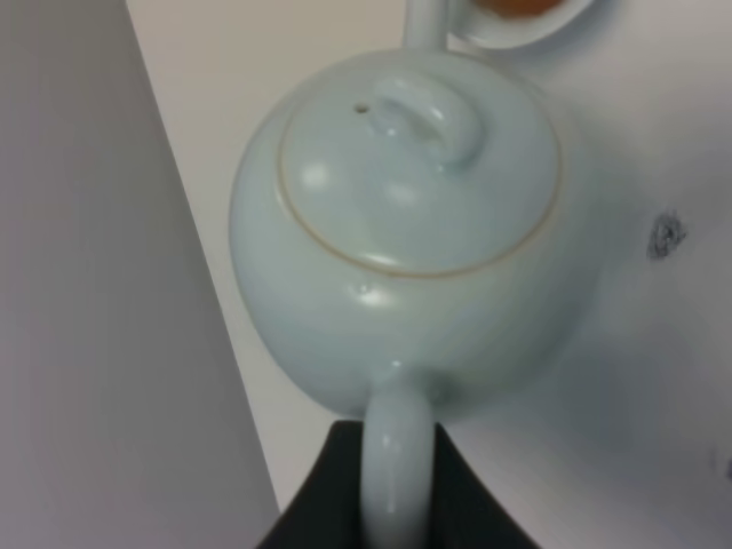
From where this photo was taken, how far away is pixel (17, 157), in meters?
0.384 m.
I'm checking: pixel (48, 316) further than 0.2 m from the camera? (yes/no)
Yes.
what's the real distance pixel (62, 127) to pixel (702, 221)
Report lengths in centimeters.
33.9 cm.
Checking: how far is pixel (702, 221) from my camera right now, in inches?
7.7 in.
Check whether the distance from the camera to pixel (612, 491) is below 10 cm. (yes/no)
No.
